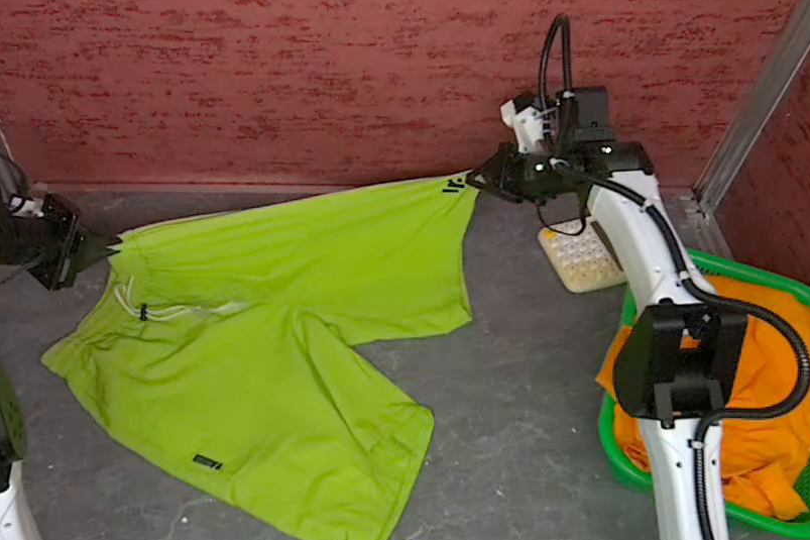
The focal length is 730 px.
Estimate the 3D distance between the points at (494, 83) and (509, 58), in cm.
4.3
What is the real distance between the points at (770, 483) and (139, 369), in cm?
77.7
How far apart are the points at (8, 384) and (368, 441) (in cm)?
47.3
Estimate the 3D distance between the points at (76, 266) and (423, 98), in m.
0.58
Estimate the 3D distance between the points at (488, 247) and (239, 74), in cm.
47.8
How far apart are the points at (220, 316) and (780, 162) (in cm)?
87.8
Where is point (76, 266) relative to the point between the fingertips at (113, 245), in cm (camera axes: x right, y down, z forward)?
-2.2, 2.7, -7.7
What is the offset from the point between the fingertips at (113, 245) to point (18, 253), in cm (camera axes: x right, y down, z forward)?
-6.8, 1.1, -13.1
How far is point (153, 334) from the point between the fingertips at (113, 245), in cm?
14.9
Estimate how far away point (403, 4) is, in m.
1.01
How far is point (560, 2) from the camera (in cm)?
101.0
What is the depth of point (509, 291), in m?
1.12
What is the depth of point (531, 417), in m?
0.98
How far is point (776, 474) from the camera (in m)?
0.83
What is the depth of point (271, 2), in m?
1.01
